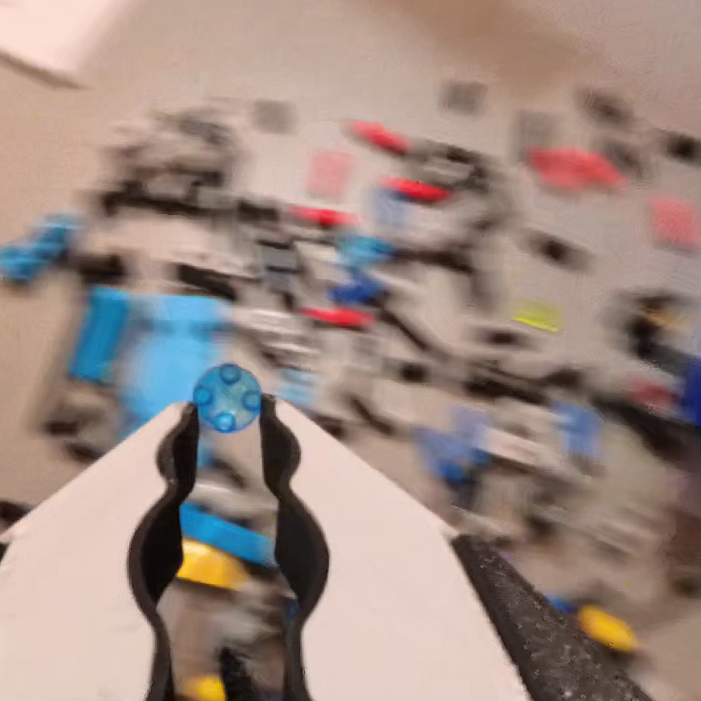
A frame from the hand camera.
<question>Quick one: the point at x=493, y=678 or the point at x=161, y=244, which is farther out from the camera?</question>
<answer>point at x=161, y=244</answer>
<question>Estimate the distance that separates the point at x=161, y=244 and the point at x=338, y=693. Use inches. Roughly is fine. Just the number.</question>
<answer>8</answer>
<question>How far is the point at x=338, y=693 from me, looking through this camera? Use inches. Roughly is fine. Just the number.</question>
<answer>3</answer>
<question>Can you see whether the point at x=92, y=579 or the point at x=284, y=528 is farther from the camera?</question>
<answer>point at x=284, y=528</answer>
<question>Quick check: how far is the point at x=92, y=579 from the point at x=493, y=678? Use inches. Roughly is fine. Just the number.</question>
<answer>2</answer>
